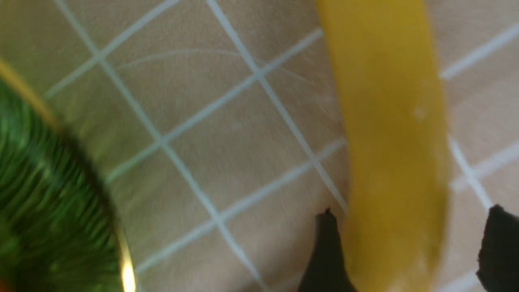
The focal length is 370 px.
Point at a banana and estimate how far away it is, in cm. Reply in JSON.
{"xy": [389, 101], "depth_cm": 13.4}
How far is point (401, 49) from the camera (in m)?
0.131
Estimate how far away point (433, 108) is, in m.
0.136
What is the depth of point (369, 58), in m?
0.133
